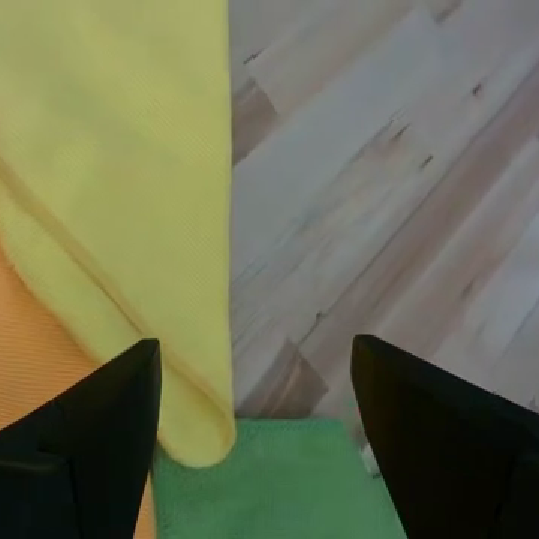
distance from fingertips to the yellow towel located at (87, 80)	174 millimeters
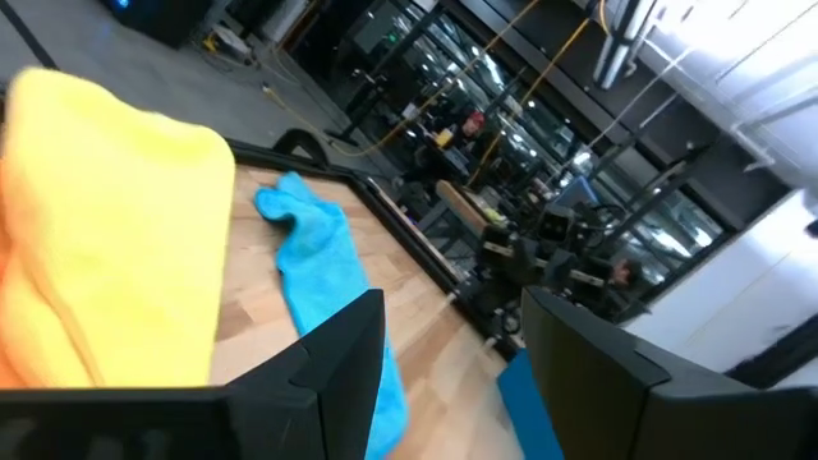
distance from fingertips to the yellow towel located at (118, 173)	349 millimeters
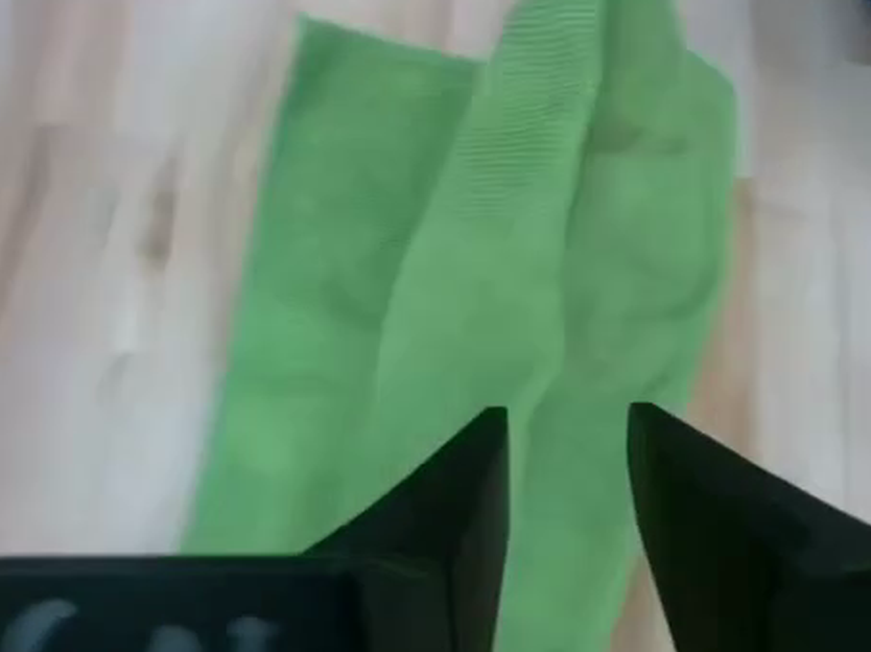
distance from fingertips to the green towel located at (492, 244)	162 millimeters
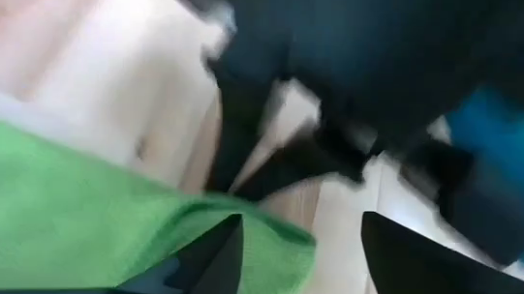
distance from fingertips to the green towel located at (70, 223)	97 millimeters
